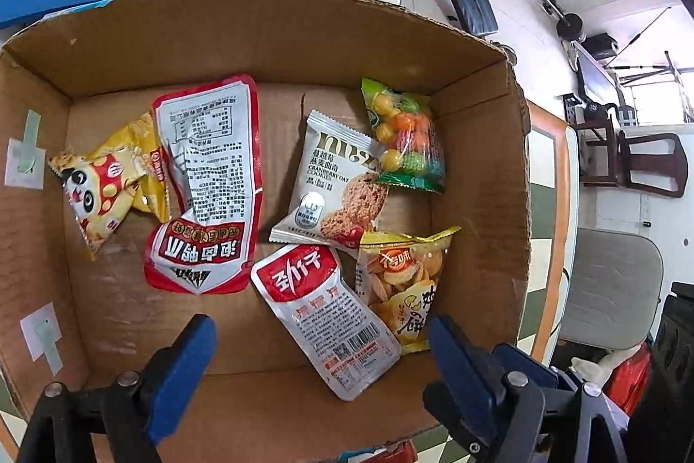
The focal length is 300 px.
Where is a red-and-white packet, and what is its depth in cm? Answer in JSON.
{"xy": [347, 343], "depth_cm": 20.8}
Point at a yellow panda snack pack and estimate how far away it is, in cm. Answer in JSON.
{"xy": [113, 179], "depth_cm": 14.8}
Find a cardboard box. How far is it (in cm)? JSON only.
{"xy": [91, 69], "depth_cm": 13.0}
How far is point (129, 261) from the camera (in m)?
0.19
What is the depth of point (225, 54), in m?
0.16
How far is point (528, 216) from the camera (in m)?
0.16
